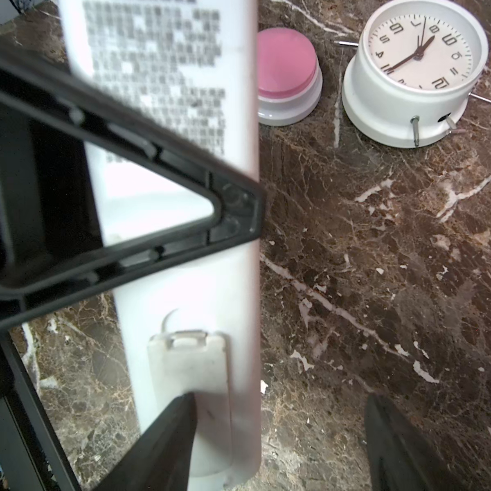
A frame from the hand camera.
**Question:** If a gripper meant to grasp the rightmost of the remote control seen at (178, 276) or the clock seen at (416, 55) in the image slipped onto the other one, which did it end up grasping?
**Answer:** the remote control

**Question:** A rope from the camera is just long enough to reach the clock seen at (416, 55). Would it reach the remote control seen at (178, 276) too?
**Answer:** yes

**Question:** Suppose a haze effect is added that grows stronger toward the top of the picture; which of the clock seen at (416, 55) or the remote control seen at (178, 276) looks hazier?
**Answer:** the clock

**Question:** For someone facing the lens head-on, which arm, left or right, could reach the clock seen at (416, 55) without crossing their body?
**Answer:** left

